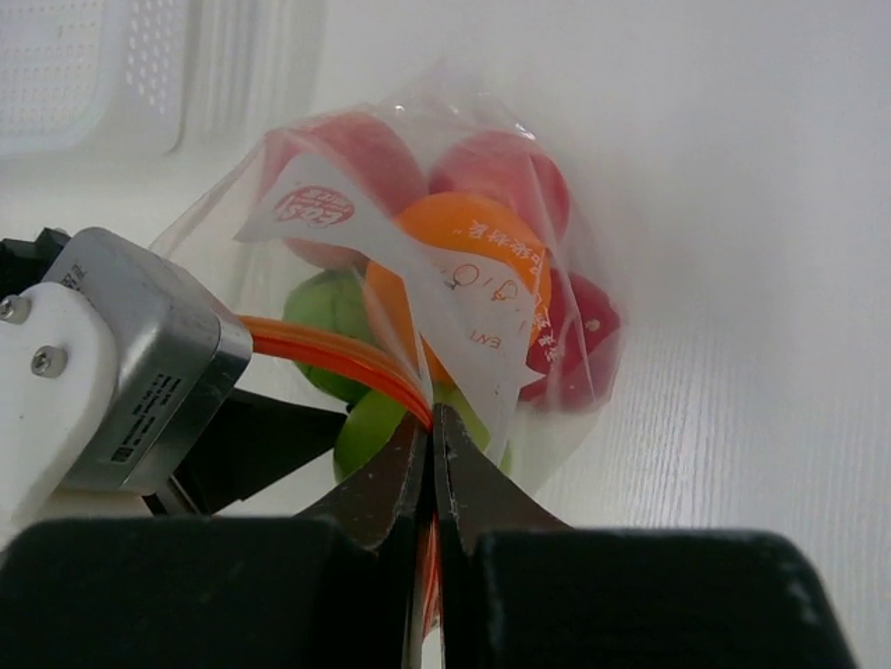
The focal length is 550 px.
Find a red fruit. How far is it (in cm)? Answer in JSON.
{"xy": [571, 333], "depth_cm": 29.7}
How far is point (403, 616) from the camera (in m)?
0.058
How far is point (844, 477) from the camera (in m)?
0.295
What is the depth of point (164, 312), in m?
0.098
